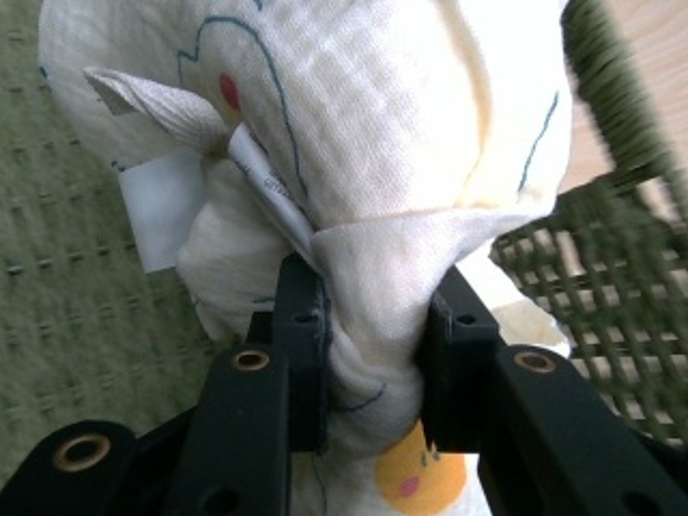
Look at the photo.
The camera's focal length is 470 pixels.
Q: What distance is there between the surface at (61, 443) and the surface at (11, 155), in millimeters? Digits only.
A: 179
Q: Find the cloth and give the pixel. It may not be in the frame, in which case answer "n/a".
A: (373, 162)
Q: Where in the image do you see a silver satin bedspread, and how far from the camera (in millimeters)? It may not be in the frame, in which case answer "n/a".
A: n/a
